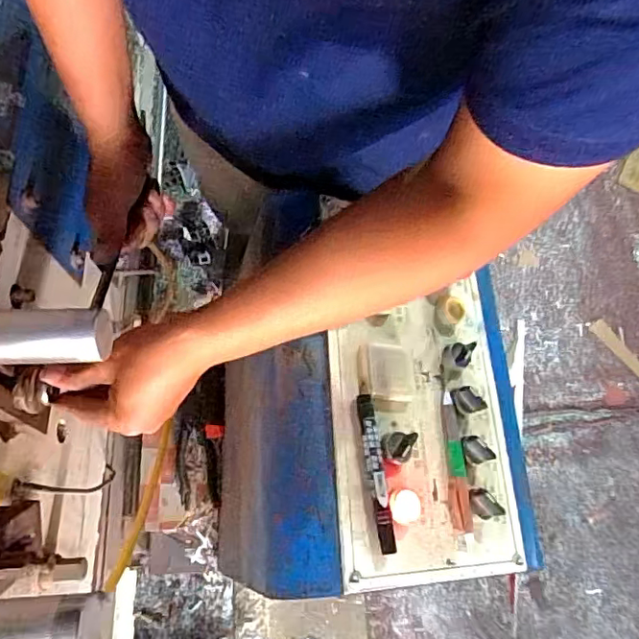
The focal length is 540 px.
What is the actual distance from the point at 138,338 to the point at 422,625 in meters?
1.11

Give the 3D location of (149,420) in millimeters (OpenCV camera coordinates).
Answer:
(-138, 82, 436)

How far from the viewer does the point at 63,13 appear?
43.6 cm

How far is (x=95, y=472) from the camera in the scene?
65.2 centimetres

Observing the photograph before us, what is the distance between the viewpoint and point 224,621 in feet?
3.92

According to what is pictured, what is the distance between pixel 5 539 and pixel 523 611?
1189mm

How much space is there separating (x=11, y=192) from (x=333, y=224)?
0.996 ft

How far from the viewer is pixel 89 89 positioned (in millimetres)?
477

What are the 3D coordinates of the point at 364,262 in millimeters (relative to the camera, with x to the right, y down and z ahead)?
(30, -39, 365)

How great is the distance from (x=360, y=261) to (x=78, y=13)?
0.31 meters

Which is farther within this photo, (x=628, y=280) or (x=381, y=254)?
(x=628, y=280)

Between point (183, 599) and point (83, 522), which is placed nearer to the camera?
point (83, 522)

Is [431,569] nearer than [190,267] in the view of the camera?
Yes

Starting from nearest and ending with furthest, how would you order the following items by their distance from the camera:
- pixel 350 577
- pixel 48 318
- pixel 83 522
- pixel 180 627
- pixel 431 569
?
1. pixel 48 318
2. pixel 350 577
3. pixel 431 569
4. pixel 83 522
5. pixel 180 627

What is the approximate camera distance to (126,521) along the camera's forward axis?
2.606ft

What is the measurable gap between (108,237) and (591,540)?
1.30 metres

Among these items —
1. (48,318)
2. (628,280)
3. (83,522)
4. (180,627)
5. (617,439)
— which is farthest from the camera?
(628,280)

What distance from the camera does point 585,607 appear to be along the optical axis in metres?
1.24

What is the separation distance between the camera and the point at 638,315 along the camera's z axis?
157.1 centimetres

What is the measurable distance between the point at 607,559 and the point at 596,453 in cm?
24.9

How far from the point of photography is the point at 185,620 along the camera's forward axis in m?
1.19

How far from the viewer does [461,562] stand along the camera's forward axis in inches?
18.60

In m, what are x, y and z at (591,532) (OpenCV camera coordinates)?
(0.653, 0.512, 1.294)
